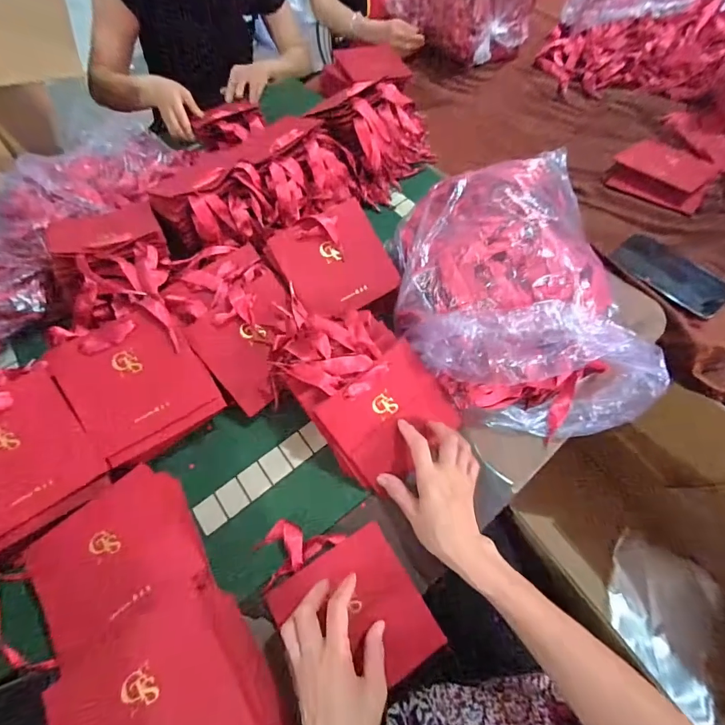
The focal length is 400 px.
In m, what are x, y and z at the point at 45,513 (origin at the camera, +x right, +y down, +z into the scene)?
(-0.344, 0.164, 0.452)

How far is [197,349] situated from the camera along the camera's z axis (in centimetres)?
50.7

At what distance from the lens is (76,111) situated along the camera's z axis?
3.283 ft

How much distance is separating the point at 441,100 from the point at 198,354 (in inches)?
32.80

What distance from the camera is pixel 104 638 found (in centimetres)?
38.6

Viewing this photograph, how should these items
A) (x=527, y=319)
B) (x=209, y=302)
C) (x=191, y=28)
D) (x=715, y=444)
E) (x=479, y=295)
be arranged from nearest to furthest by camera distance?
1. (x=527, y=319)
2. (x=479, y=295)
3. (x=209, y=302)
4. (x=715, y=444)
5. (x=191, y=28)

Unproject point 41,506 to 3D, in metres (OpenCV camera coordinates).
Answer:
(-0.349, 0.156, 0.451)

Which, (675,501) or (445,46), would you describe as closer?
(675,501)

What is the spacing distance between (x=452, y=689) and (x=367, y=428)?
30.8 cm

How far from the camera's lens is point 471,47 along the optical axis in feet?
2.85

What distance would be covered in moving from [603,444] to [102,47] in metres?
1.34

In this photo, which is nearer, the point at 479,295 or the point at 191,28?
the point at 479,295

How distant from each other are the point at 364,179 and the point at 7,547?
688 mm

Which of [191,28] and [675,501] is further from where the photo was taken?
[191,28]

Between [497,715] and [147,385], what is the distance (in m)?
0.53

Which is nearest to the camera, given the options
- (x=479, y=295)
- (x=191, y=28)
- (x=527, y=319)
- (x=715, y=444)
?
(x=527, y=319)

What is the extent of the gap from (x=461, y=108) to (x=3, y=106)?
1.00m

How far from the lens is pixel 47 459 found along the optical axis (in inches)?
18.05

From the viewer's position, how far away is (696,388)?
58.7cm

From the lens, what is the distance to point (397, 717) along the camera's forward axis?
473mm

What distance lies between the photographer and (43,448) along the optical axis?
0.46m

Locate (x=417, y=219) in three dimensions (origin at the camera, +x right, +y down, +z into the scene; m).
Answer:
(0.080, -0.207, 0.570)

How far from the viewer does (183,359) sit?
497 millimetres
